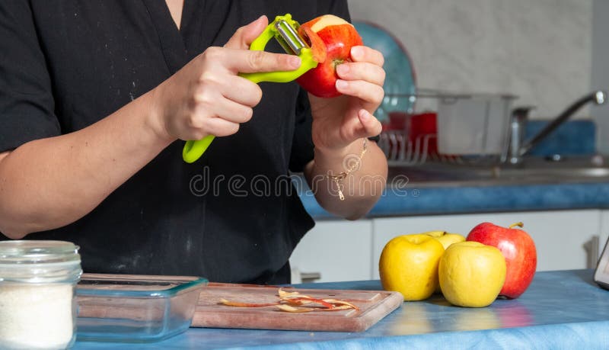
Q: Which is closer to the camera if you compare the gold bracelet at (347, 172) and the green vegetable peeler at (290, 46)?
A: The green vegetable peeler.
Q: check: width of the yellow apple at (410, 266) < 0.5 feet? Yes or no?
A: Yes.
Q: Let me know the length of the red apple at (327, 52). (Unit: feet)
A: 0.3 feet.
